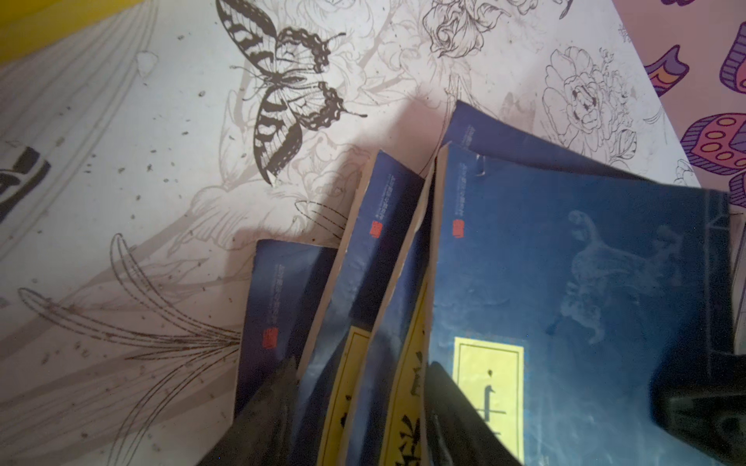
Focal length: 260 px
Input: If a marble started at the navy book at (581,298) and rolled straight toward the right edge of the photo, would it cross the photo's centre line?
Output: no
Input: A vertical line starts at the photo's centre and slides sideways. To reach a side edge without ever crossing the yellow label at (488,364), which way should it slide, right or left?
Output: left
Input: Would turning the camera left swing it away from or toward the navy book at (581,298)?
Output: away from
